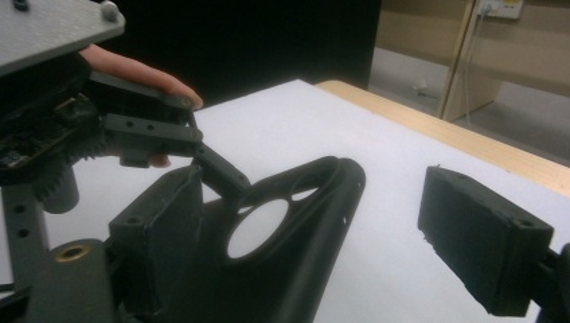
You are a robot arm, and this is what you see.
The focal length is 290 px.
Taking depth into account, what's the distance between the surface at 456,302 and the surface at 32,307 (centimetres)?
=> 24.7 cm
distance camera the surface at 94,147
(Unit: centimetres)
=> 14.8 cm
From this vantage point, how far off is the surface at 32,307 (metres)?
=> 0.047 m
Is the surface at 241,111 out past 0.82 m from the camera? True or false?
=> false
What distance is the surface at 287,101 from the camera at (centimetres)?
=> 51.0 cm
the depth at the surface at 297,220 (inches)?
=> 3.7 in
